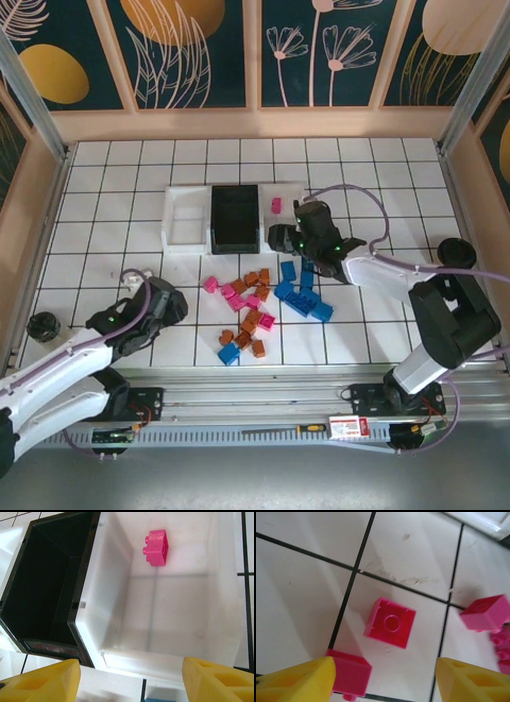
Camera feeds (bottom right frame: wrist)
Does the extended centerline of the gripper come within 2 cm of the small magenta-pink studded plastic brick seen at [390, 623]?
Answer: Yes
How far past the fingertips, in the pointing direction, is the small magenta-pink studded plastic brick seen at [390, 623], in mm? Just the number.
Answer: 39
